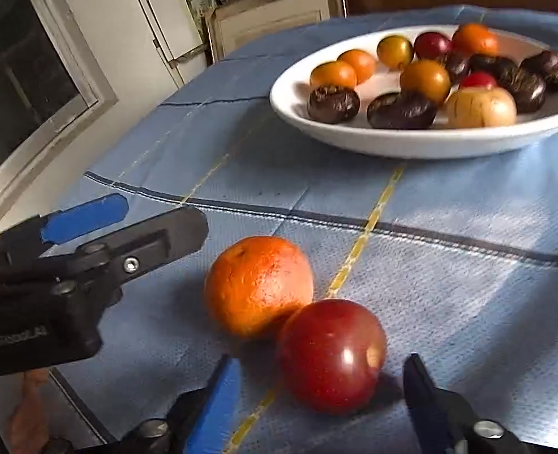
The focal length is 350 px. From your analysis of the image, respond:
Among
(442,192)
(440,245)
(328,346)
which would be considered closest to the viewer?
(328,346)

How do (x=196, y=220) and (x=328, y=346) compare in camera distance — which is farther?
(x=196, y=220)

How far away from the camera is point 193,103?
1.537ft

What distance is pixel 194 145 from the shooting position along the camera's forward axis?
1.154 ft

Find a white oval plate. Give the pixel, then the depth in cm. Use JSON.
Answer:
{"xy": [433, 139], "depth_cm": 15.5}

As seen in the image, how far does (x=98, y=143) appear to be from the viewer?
1.178m

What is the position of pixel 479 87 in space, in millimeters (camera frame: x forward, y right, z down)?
(172, 115, -88)

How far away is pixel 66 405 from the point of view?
0.167 metres

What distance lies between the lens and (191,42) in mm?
1396

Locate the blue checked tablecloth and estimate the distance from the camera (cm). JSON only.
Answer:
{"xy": [518, 295], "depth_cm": 11.9}

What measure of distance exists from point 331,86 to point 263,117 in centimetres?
10.2

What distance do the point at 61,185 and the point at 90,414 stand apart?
1.166 meters

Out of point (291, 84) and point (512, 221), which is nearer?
point (512, 221)

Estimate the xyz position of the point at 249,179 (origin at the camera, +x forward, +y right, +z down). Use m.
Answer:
(0.259, -0.022, -0.036)

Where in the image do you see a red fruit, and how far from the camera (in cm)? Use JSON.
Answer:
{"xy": [332, 355], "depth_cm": 10.5}

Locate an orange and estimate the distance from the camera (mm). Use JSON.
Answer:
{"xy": [258, 284], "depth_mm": 131}

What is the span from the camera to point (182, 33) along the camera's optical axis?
53.03 inches

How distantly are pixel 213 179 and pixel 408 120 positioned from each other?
15.8 centimetres

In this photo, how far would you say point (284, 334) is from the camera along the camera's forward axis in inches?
4.61

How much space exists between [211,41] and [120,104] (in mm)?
492

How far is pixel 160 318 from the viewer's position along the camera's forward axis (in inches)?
7.41
